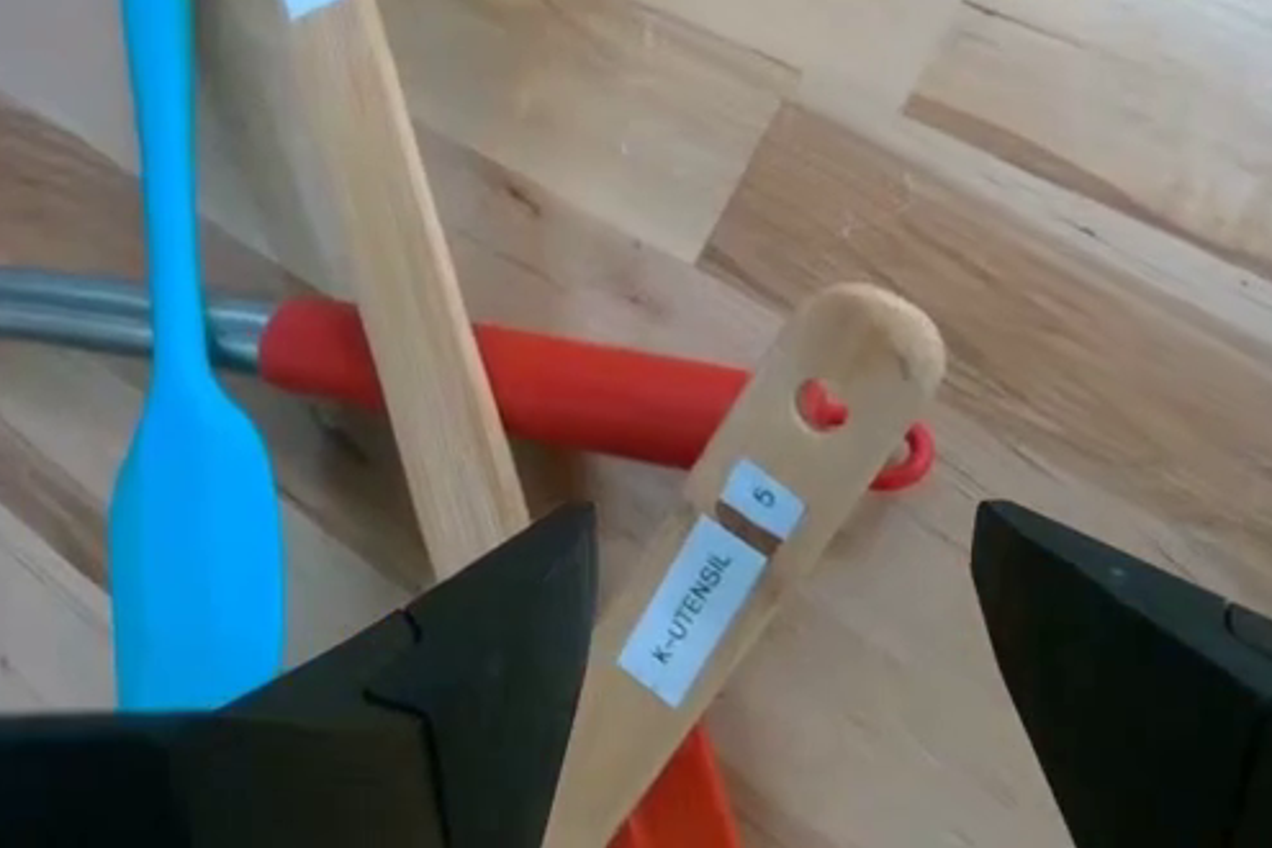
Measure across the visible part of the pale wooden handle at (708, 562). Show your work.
True size ≈ 2.1 cm
Edge pixels: (660, 529), (774, 608)
Size in the image = sqrt((774 - 660)^2 + (608 - 529)^2) = 139 px
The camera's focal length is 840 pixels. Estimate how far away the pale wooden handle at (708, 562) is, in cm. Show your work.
Depth = focal length * true size / size in the image = 840 * 2.1 / 139 = 12.7 cm
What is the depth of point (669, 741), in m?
0.132
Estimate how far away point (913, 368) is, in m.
0.118
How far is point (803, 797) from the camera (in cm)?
15.4
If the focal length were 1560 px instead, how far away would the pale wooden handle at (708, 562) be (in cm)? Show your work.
Depth = focal length * true size / size in the image = 1560 * 2.1 / 139 = 23.6 cm
